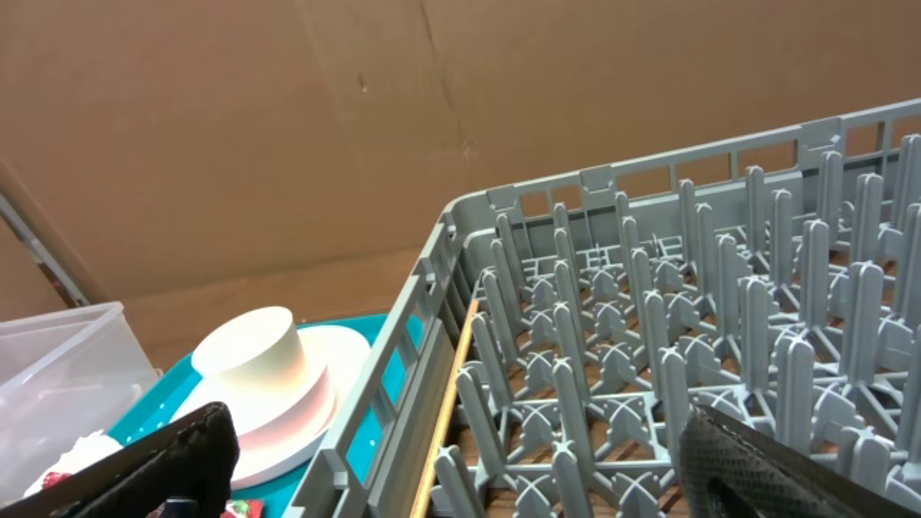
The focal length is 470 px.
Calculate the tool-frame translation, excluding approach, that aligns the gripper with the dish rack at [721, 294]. 18.2 centimeters right, 8.5 centimeters down.
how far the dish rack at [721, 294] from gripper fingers Approximately 29.1 centimeters.
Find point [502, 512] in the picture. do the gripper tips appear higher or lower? Higher.
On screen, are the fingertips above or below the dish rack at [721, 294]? Below.
